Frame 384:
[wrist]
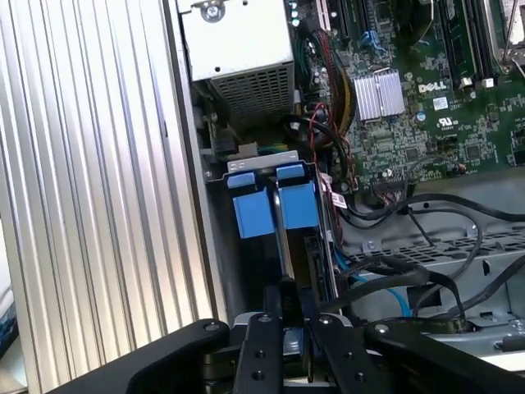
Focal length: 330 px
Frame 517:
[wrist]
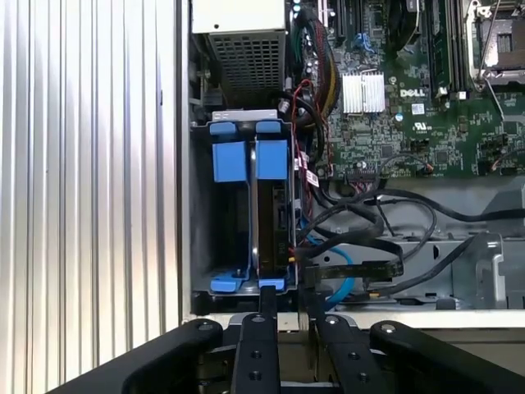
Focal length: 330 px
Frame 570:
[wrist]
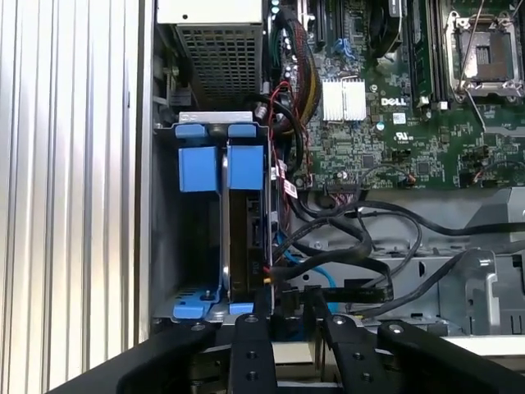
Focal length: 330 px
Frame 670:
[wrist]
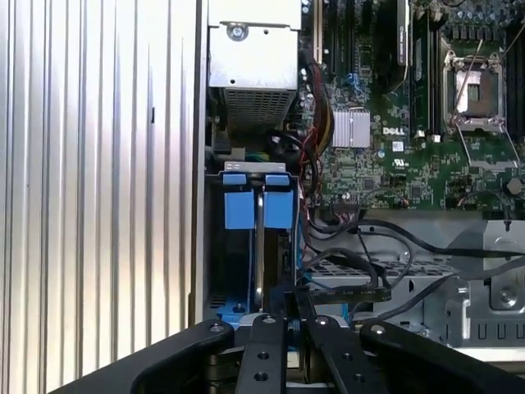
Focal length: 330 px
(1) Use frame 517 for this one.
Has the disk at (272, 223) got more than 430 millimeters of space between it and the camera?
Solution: No.
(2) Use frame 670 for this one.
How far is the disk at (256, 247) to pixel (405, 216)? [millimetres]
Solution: Roughly 234 millimeters.
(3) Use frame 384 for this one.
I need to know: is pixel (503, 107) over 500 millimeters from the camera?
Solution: No.
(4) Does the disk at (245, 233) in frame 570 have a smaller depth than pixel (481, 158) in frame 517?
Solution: Yes.
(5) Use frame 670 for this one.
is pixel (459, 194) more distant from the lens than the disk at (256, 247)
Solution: Yes.
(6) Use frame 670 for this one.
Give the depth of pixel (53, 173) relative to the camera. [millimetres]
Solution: Roughly 370 millimeters.
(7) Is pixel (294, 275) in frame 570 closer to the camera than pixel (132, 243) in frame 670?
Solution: Yes.
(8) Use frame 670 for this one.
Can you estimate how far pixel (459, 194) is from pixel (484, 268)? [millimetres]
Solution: Roughly 116 millimeters.
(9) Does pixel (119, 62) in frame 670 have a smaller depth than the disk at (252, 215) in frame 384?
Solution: No.
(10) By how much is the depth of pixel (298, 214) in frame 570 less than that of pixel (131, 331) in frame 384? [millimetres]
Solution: 52 millimeters.
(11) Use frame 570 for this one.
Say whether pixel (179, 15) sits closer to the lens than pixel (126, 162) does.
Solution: Yes.
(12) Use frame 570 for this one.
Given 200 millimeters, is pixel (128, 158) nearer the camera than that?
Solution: No.
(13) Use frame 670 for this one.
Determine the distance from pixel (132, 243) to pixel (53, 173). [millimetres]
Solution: Roughly 120 millimeters.
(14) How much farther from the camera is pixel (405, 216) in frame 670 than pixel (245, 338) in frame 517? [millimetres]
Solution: 297 millimeters.
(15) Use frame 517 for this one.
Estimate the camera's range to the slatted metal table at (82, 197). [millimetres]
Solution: Roughly 379 millimeters.
